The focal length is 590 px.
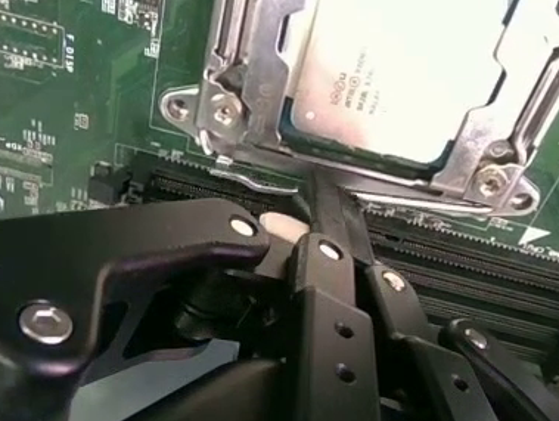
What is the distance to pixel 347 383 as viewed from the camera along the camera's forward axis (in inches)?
3.12

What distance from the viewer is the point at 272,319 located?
4.21 inches

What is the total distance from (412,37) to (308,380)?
8.5 centimetres

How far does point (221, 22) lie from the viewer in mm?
136

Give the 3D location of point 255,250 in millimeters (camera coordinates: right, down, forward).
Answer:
(-4, 7, 108)

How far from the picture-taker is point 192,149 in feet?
0.530

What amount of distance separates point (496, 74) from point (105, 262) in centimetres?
9.8

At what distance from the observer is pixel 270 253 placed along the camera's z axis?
0.117 m

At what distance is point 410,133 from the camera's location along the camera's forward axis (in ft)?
0.470

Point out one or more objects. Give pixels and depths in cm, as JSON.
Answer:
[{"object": "cpu", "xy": [404, 46], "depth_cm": 13.1}]

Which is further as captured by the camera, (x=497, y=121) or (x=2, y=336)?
(x=497, y=121)

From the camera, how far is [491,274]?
0.172m

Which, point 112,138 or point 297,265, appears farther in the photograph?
point 112,138

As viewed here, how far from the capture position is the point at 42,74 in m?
0.154

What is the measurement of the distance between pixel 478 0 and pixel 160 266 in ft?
0.288

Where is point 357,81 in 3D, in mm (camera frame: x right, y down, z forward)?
(18, -30, 137)

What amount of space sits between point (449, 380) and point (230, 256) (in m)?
0.042

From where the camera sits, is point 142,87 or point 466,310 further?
point 466,310
